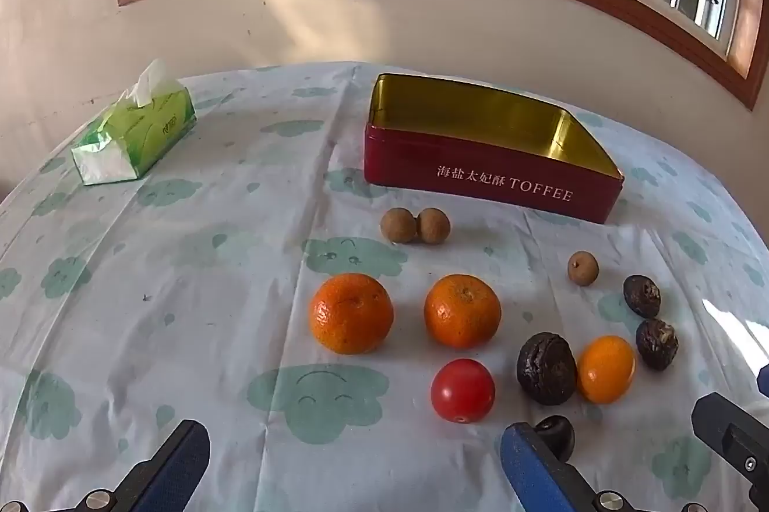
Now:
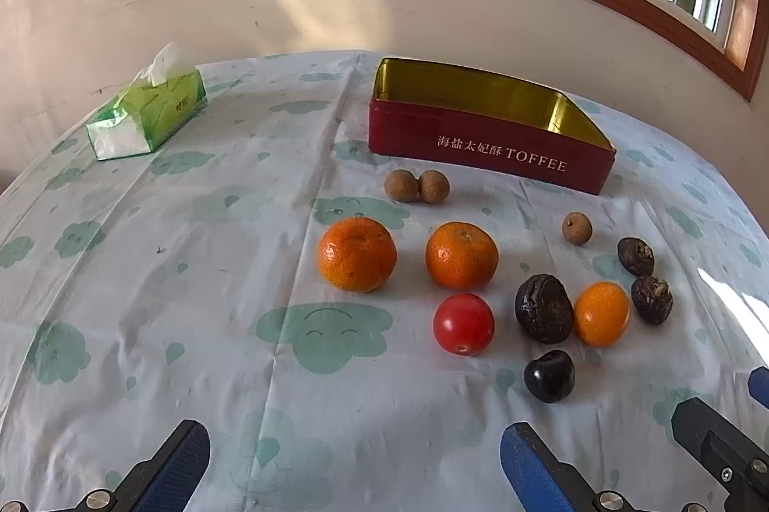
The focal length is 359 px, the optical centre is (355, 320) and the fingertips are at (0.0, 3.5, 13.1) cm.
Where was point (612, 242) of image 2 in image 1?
[618, 279]
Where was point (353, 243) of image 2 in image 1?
[347, 307]
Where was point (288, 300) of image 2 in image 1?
[279, 361]
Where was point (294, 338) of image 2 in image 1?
[286, 405]
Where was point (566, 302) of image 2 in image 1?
[570, 360]
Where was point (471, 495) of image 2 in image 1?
out of view
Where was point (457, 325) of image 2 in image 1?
[456, 394]
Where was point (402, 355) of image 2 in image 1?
[399, 422]
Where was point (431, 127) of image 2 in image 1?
[430, 156]
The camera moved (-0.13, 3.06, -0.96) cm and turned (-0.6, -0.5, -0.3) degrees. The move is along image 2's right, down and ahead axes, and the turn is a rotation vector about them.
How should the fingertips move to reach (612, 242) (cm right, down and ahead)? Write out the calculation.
In image 1: (618, 279)
Lens distortion: too large to triangulate
Depth by eye ~ 23.8 cm
Right of the camera ~ 21.4 cm
Down from the camera ~ -6.5 cm
Offset = (right, down, depth) - fingertips = (21.4, -6.5, 23.8) - (0.0, 3.5, 13.1) = (21.4, -10.0, 10.7) cm
Would the fingertips close on that exact spot? no
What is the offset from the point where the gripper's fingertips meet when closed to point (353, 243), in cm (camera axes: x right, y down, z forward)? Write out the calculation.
In image 1: (347, 307)
Lens distortion: small
Without the rotation = (347, 307) rotated by (0.6, 0.5, 0.3) degrees = (350, 303)
Shift in y = 303 - 243 = 60 px
Pixels from centre = 303 - 320 = -17 px
Depth = (focal length * move down - pixels from centre * move ahead) / shift = (359 * 3.06 - (-17) * (-0.96)) / 60 = (1098.54 - 16.32) / 60 = 1082.22 / 60 = 18.0 cm
Right of the camera = (x - centre x) * depth / focal length = (353 - 355) * 18.0 / 359 = -0.1 cm
Down from the camera = (y - centre y) * depth / focal length = (243 - 320) * 18.0 / 359 = -3.9 cm
Offset = (right, down, depth) - fingertips = (-0.1, -3.9, 18.0) - (0.0, 3.5, 13.1) = (-0.1, -7.4, 4.9) cm
Would the fingertips close on that exact spot? no
